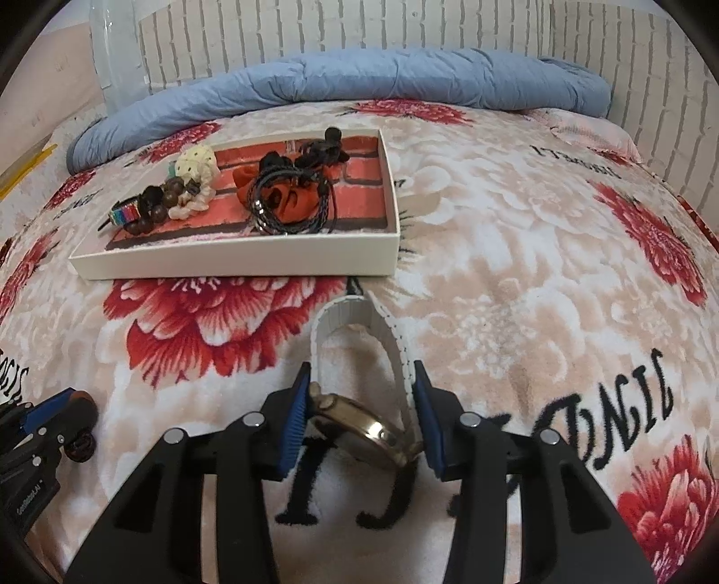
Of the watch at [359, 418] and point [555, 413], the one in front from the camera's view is the watch at [359, 418].
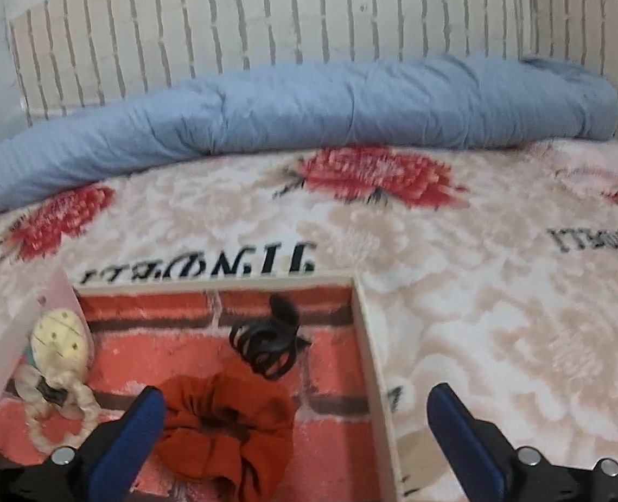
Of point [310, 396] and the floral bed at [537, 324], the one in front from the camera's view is point [310, 396].
